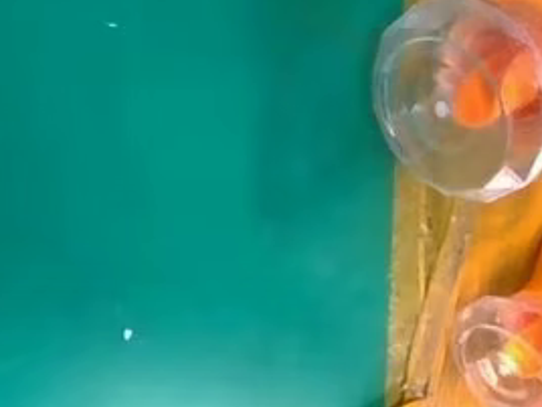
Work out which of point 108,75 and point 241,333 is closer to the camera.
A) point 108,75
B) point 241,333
A) point 108,75
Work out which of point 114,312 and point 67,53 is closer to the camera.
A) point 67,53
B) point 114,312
A) point 67,53
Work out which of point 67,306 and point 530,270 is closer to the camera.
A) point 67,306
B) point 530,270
A) point 67,306
